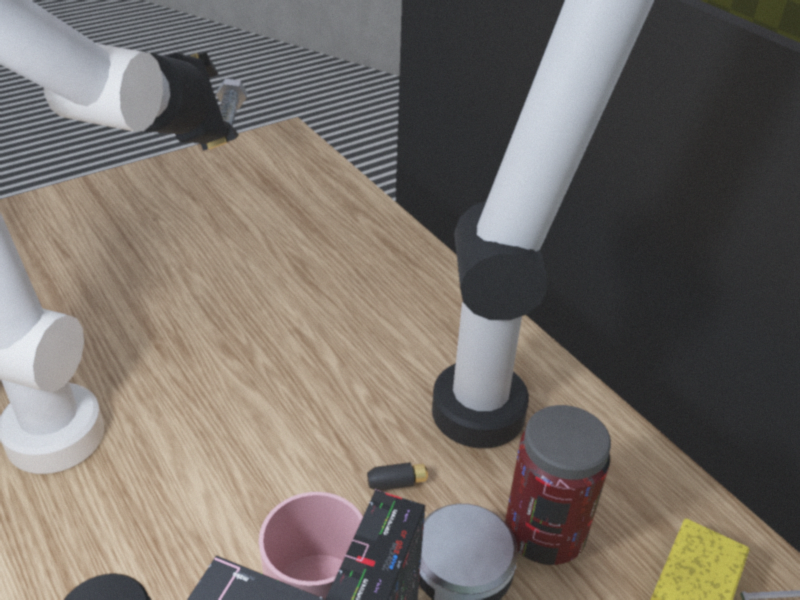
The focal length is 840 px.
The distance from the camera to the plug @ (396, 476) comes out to 75.3 centimetres.
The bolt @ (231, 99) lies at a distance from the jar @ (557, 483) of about 59.9 centimetres.
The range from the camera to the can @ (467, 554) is 67.7 centimetres.
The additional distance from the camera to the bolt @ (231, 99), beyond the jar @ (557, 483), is 34.4 centimetres.
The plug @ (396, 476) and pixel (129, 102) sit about 39.7 centimetres from each other.
